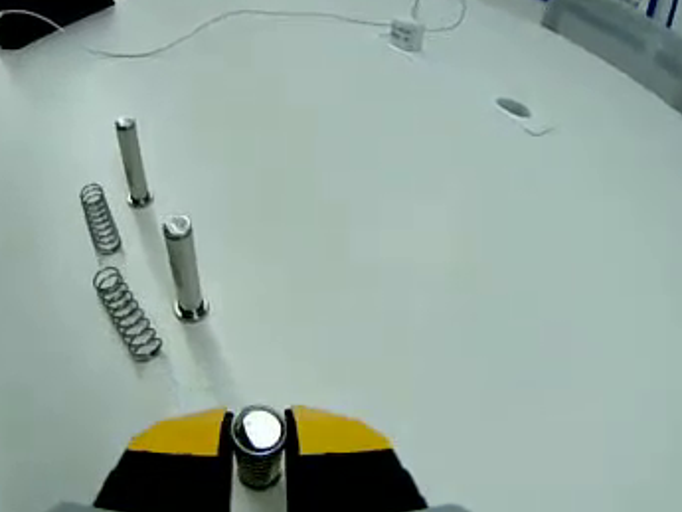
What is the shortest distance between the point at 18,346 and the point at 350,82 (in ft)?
1.20

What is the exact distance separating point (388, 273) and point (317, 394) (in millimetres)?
81

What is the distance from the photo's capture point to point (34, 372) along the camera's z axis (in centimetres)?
14.9

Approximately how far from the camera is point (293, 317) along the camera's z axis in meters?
0.20

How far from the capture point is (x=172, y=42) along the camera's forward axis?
0.42 metres

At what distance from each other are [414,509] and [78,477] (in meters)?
0.14

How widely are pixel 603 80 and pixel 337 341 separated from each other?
29.19 inches

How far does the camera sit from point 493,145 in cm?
34.6

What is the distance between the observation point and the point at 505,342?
0.21m

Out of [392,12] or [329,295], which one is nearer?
[329,295]

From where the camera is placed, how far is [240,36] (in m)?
0.45

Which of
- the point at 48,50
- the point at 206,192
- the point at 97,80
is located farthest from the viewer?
the point at 48,50

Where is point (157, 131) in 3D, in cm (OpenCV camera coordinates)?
(-14.1, -9.6, 28.9)

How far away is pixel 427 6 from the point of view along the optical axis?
2.315 ft

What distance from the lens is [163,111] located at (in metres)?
0.31

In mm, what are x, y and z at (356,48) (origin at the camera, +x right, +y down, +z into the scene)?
(27, -250, 464)

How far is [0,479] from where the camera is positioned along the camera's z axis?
112 millimetres

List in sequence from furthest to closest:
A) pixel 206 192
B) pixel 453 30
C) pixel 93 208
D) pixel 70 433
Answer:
pixel 453 30 > pixel 206 192 > pixel 93 208 > pixel 70 433

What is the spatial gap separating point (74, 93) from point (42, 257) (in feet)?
0.74

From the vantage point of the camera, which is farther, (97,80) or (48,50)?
(48,50)

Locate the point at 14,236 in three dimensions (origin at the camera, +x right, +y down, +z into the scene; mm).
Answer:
(-197, -8, 198)

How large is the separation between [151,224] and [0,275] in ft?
0.32

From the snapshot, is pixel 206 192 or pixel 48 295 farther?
pixel 206 192
